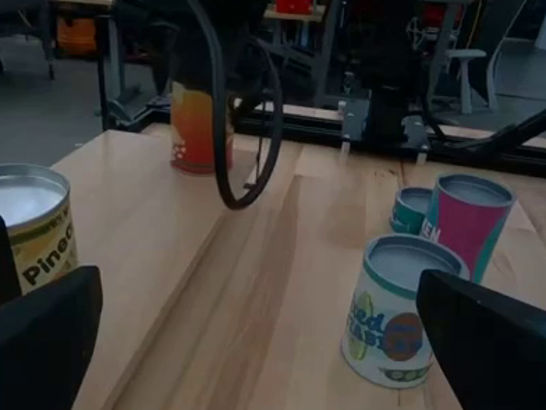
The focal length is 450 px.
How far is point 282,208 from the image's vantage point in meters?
0.509

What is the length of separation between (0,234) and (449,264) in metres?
0.261

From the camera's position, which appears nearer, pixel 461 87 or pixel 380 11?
pixel 380 11

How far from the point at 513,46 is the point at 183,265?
613.4 centimetres

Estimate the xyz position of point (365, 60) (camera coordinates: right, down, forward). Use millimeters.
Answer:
(121, -191, 616)

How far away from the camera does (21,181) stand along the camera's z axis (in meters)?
0.219

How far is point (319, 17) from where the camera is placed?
2.669 metres

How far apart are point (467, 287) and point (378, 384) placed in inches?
9.38

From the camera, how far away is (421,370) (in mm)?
303

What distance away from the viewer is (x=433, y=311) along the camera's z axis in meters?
0.105

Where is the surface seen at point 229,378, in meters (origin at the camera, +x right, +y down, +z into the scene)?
(-0.030, 0.116, 0.298)

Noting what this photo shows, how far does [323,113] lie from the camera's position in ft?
2.570

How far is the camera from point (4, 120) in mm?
2853

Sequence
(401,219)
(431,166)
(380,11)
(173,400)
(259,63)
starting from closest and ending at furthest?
(173,400) < (259,63) < (401,219) < (380,11) < (431,166)

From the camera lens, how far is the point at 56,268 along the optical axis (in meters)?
0.209

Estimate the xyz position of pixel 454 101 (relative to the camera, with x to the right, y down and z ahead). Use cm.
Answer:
(106.5, -61.2, 278.4)

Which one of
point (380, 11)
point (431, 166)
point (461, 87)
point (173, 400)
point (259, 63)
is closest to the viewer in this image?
point (173, 400)

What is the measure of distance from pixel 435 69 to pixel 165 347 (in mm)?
2509

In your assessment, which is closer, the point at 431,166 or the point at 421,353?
the point at 421,353

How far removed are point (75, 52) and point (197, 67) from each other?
14.797 ft

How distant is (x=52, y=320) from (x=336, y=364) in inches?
10.80

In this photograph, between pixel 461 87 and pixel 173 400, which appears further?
pixel 461 87

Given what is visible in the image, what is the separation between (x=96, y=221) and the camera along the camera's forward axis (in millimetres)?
372
